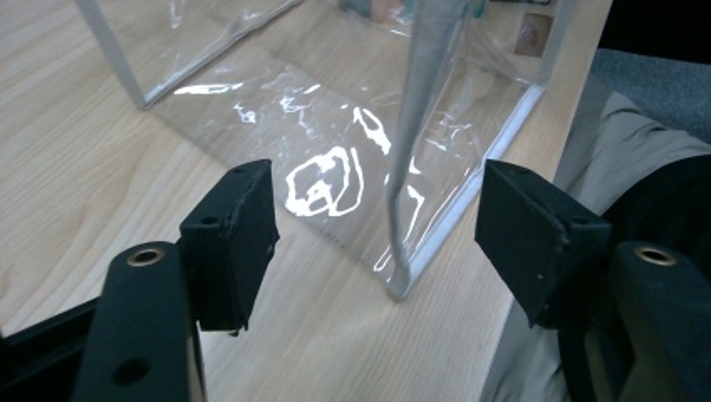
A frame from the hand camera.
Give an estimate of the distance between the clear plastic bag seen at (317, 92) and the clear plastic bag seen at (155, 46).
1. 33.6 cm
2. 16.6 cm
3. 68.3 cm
2
